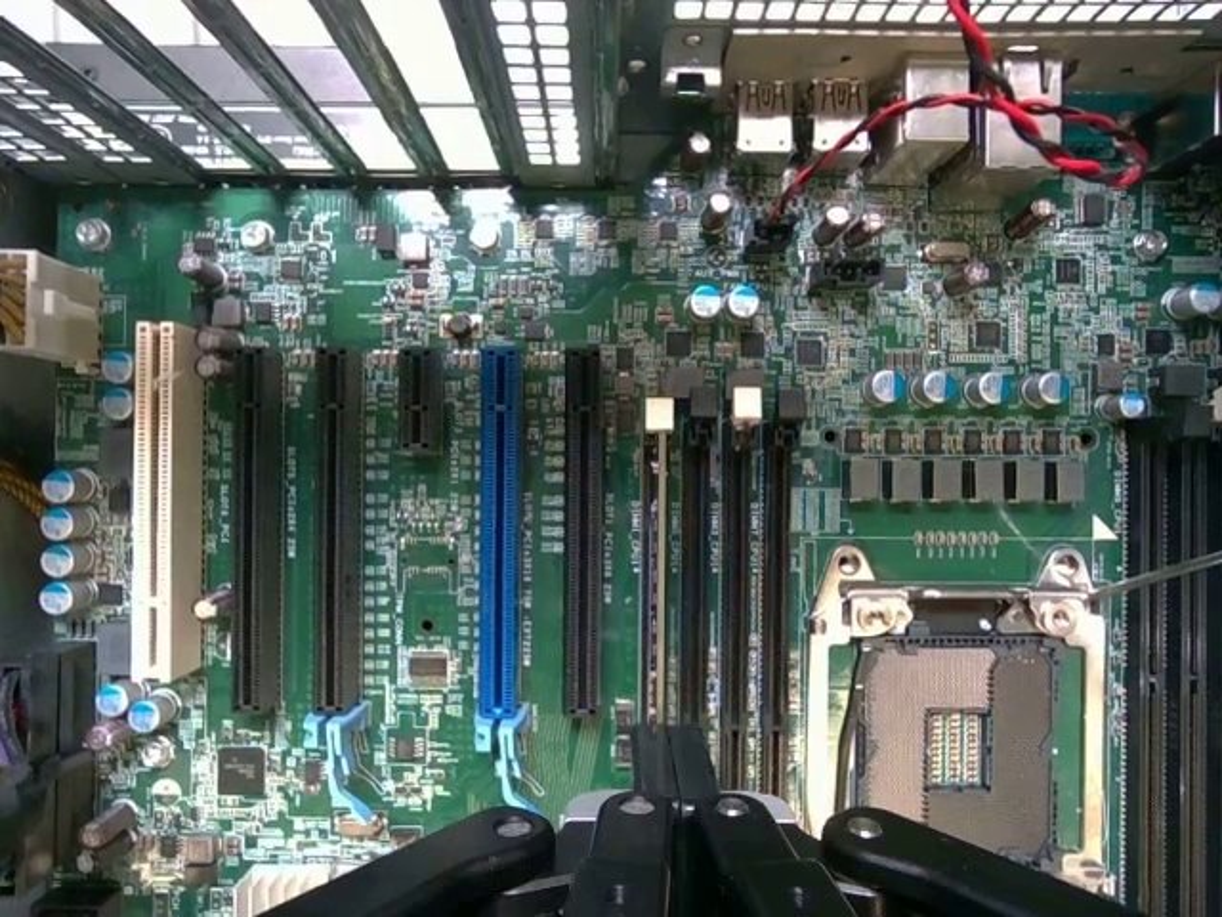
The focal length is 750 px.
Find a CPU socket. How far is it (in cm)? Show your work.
Pixel: (965, 715)
Edges: (807, 716), (1105, 719)
Size in the image = √((1105 - 807)² + (719 - 716)²) = 298 px
Real size ≈ 7.7 cm
Distance from the camera = focal length × real size / size in the image = 750 × 7.7 / 298 = 19.4 cm
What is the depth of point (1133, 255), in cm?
19.3
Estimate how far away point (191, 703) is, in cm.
19.1
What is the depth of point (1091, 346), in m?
0.193
